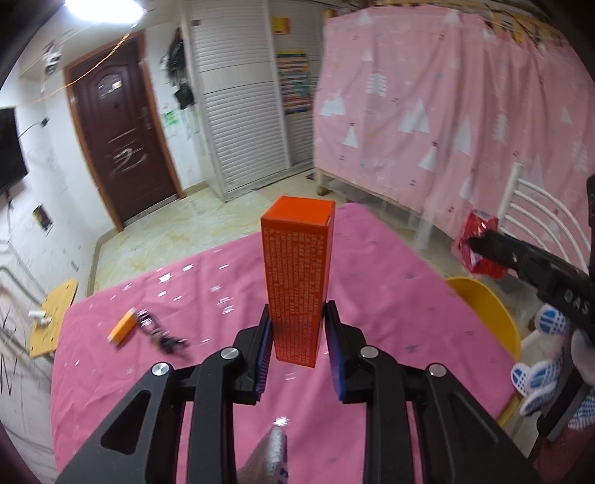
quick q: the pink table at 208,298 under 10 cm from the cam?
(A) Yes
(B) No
(B)
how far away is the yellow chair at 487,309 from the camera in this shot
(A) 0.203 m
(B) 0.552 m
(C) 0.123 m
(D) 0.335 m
(D)
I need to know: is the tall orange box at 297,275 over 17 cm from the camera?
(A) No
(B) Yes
(A)
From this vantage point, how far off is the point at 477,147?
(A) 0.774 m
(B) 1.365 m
(A)
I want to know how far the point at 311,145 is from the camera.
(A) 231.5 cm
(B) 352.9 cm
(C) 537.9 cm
(A)
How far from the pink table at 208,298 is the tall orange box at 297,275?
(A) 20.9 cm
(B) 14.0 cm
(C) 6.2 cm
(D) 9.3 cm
(A)
